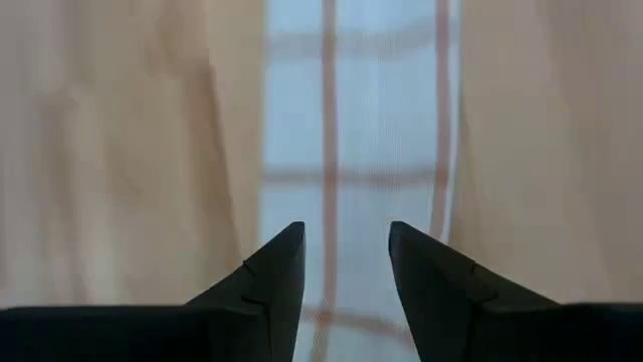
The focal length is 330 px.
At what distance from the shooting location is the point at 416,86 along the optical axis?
0.18 meters

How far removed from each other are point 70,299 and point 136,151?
10.7cm

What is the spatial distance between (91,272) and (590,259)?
28.3 centimetres

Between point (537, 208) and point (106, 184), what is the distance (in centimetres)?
25.2

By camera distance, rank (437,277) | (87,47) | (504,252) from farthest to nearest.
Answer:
(87,47) → (504,252) → (437,277)

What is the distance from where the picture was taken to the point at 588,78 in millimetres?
159

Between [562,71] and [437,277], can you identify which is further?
[562,71]

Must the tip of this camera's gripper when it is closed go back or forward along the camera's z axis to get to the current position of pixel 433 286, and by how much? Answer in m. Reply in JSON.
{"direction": "back", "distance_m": 0.035}

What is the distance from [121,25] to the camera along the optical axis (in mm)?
216

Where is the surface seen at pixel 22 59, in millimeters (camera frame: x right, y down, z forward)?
(-212, -87, 230)

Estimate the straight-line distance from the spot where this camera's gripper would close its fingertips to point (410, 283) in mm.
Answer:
27

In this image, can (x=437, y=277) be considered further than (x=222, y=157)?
No

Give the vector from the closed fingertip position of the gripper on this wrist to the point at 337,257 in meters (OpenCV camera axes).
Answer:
(-0.001, 0.024, 0.073)

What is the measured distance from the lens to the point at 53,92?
0.733 feet

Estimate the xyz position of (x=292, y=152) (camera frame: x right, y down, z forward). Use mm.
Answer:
(-16, -17, 190)

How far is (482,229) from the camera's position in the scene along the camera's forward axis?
165 millimetres

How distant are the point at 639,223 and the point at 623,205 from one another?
0.033 ft

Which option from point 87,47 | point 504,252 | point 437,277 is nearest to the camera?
point 437,277

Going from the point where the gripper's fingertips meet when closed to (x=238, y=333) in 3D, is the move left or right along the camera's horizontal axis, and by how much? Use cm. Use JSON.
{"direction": "left", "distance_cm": 2.1}

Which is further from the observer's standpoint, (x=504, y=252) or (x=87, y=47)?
(x=87, y=47)

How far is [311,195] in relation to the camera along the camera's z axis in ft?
0.61

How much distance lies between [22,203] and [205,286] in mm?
145

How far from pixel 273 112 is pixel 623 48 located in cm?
18.0

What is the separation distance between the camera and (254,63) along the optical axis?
0.646 ft

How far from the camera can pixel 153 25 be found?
0.21 metres

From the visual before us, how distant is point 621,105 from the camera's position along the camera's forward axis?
15.5 cm

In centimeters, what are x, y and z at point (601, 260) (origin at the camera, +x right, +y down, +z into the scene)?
(13.2, 3.7, 15.1)
